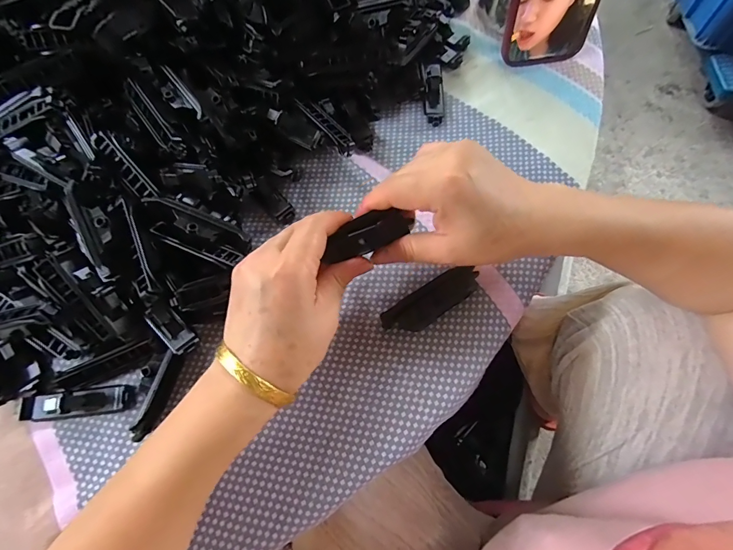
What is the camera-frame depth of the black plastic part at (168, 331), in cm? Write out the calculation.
Edge pixels: (150, 307), (190, 349)
Physical size across the line of sight: about 4.1 cm
Size in pixels = sqrt((190 - 150)^2 + (349 - 307)^2) = 58 px
Focal length: about 380 px
Depth = focal length * physical size / size in pixels = 380 * 4.1 / 58 = 26.9 cm
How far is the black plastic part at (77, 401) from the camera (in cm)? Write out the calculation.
Edge pixels: (20, 410), (136, 396)
Physical size across the line of sight: about 8.2 cm
Size in pixels = sqrt((136 - 20)^2 + (410 - 396)^2) = 117 px
Depth = focal length * physical size / size in pixels = 380 * 8.2 / 117 = 26.6 cm
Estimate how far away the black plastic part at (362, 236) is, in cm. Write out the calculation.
Edge pixels: (320, 259), (414, 215)
Physical size across the line of sight: about 6.8 cm
Size in pixels = sqrt((414 - 320)^2 + (259 - 215)^2) = 104 px
Depth = focal length * physical size / size in pixels = 380 * 6.8 / 104 = 24.8 cm
